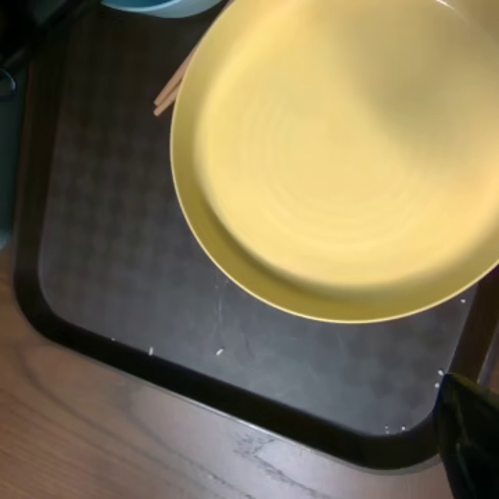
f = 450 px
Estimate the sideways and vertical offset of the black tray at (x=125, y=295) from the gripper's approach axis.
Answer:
Left: 56 mm / down: 84 mm.
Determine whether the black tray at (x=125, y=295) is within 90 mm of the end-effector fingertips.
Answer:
Nope.
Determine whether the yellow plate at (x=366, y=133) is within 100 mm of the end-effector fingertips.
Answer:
Nope.
